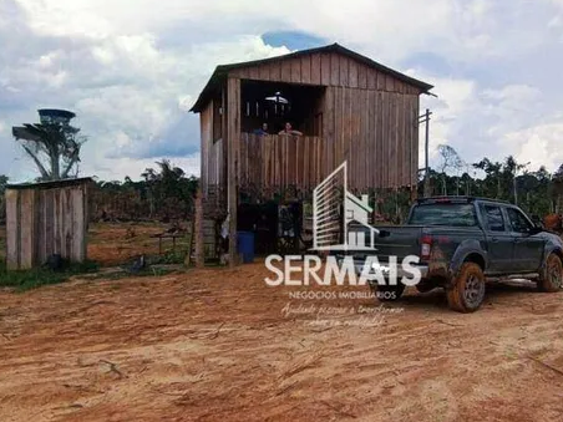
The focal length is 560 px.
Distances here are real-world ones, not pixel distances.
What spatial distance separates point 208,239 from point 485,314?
896cm

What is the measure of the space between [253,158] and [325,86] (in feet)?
9.16

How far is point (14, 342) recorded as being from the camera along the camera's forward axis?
267 inches

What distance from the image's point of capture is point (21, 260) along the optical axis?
1373cm

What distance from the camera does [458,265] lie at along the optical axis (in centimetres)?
779

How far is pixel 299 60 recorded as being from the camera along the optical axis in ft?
48.9

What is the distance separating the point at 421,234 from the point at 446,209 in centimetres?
122

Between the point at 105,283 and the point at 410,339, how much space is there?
748cm

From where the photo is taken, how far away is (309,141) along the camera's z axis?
15.4 meters

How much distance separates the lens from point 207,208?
16.1 meters

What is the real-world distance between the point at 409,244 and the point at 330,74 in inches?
334

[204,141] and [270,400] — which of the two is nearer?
[270,400]

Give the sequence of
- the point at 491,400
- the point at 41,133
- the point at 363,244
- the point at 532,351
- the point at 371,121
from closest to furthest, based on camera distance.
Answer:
the point at 491,400
the point at 532,351
the point at 363,244
the point at 371,121
the point at 41,133

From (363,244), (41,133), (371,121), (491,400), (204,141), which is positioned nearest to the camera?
(491,400)

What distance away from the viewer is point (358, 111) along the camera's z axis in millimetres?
15451

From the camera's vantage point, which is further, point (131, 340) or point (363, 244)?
point (363, 244)

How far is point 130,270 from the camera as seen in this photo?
44.4 ft

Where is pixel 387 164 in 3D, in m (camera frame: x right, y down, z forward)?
(3.05, -1.32, 15.79)

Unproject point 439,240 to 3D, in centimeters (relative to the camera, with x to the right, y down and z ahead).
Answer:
(220, 41, 766)

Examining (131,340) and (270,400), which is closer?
(270,400)

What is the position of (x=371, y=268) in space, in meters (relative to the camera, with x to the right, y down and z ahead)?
(1.32, 0.83, 8.08)

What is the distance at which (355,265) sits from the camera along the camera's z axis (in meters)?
8.34

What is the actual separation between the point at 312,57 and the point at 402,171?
4.10 metres
